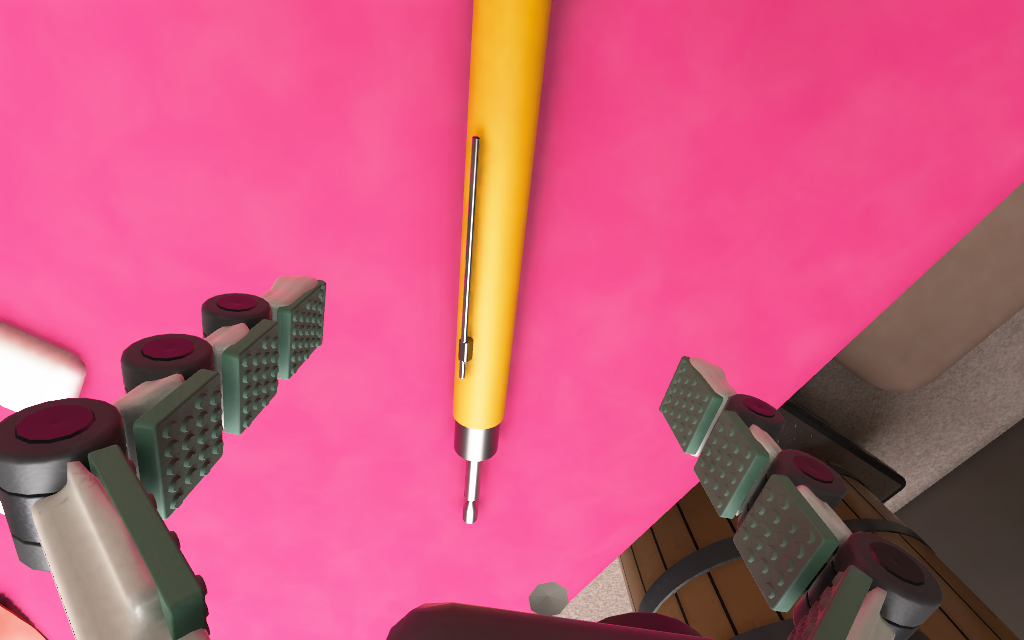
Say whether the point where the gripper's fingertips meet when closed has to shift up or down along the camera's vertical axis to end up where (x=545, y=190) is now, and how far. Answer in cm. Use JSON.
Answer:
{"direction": "up", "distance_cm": 8.5}

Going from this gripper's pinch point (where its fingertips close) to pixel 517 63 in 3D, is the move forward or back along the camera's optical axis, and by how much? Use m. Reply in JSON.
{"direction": "forward", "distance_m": 0.055}

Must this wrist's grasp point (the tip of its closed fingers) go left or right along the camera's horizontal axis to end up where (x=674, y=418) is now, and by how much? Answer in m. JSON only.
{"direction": "right", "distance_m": 0.056}

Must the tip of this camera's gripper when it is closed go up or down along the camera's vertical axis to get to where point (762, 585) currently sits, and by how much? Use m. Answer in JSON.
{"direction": "down", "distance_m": 0.048}

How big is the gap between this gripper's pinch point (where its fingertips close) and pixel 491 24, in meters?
0.149

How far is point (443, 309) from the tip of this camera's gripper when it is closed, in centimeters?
14.9

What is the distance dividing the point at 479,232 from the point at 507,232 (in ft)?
0.049

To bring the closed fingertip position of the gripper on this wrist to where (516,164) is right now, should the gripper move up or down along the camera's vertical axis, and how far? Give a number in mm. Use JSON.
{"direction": "up", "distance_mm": 87}

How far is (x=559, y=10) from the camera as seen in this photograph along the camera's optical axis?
0.738ft

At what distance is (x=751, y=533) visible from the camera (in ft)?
0.343

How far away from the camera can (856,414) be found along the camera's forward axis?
4.177ft

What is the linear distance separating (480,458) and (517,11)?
25.9cm

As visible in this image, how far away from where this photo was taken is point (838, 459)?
1133 mm

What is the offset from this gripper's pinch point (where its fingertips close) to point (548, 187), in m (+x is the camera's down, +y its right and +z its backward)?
(-0.086, 0.024, -0.111)

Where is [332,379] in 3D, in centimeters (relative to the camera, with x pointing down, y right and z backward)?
(4.1, -12.4, -31.2)

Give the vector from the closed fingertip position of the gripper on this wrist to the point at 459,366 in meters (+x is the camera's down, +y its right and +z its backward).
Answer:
(0.019, -0.029, -0.125)

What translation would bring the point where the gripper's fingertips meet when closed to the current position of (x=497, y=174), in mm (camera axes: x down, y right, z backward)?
(-82, -5, -76)

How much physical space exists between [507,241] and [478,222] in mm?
18

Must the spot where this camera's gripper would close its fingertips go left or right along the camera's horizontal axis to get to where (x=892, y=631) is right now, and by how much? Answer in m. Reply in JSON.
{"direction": "right", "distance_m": 0.069}

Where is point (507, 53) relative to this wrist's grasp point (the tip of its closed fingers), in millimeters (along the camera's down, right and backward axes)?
(-129, 1, -53)
